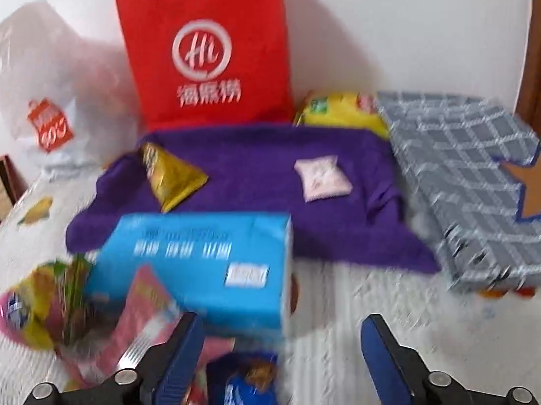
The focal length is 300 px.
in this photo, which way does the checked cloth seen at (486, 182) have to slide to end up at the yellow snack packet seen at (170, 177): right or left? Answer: left
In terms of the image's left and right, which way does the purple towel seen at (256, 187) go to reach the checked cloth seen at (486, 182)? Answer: right
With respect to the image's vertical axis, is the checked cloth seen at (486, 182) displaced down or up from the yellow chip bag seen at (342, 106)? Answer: down
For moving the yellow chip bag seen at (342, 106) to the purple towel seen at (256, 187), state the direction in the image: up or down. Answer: down
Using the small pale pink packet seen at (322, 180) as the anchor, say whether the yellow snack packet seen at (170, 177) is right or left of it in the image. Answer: left
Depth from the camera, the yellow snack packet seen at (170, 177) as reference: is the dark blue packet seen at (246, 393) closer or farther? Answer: closer
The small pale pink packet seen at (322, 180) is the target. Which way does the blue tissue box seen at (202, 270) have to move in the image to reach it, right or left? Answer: right
